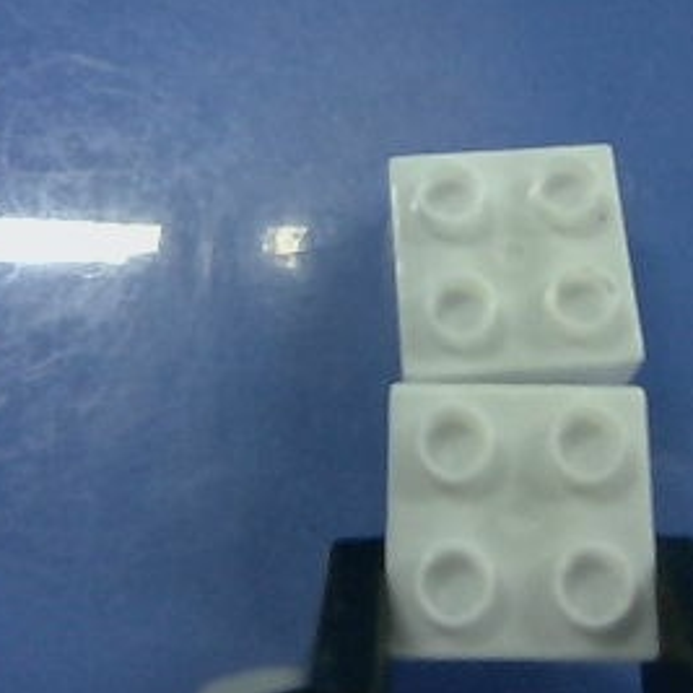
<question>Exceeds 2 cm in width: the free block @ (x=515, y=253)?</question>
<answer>yes</answer>
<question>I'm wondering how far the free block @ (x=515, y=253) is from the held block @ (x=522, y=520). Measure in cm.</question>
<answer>3.7 cm</answer>
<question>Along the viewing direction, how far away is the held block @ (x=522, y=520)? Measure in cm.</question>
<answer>14.4 cm</answer>
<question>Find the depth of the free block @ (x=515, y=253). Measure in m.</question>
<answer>0.164 m</answer>
